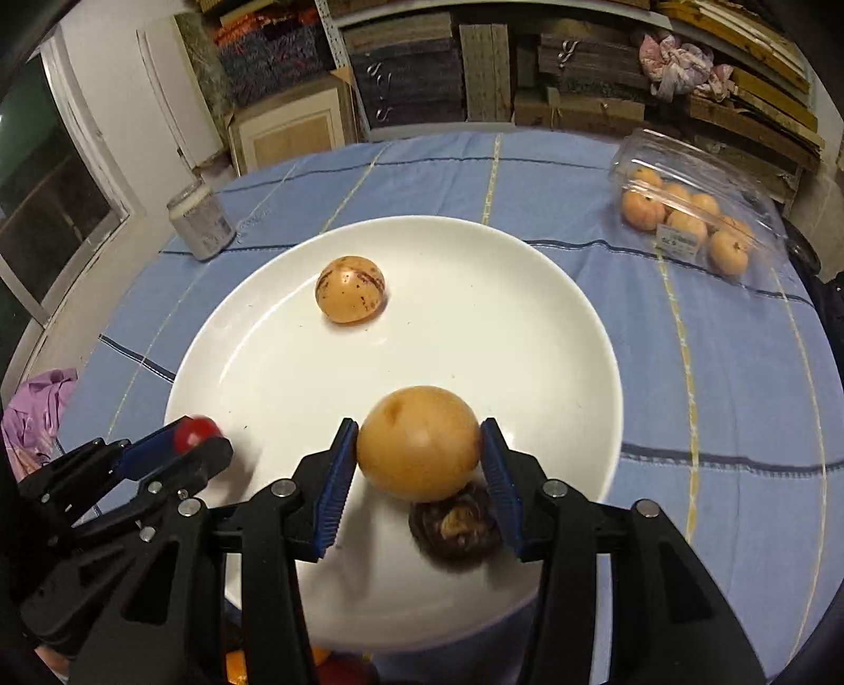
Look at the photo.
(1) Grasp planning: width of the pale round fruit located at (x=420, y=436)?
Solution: 41 millimeters
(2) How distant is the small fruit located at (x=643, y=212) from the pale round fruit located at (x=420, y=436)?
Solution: 264 millimeters
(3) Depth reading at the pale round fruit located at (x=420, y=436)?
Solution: 100 millimeters
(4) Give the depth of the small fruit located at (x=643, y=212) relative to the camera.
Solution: 210 millimeters
